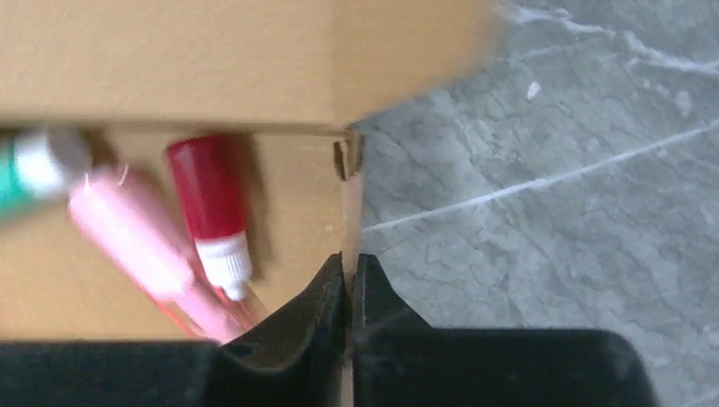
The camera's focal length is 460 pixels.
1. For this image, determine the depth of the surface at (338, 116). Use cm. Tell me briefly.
About 16.0 centimeters.
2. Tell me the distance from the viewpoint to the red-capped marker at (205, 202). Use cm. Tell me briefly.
Roughly 15.8 centimeters from the viewpoint.
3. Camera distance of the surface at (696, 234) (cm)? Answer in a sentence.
It's roughly 17.4 centimeters from the lens.
